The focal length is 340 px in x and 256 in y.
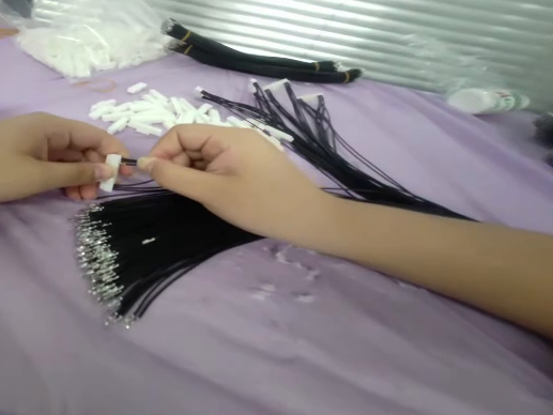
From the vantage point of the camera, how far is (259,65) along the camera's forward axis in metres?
0.517

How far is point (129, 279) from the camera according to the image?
6.94 inches

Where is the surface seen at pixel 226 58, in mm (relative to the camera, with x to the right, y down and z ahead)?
(-54, -292, 483)

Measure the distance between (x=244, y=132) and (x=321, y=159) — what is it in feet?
0.549

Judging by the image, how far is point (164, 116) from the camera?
0.998 ft

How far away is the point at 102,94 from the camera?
0.294 metres

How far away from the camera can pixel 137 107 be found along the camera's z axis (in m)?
0.295

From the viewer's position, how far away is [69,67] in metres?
0.302

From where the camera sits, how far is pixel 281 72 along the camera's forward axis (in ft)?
1.761

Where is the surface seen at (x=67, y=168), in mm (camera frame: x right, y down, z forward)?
(-105, -21, 159)

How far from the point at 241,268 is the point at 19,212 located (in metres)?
0.137

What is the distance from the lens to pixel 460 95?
64.3cm

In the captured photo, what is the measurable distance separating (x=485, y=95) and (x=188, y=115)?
1.654ft

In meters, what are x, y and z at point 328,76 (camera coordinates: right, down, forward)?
(0.092, -0.277, 0.581)

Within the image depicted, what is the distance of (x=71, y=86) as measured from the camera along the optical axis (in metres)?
0.285
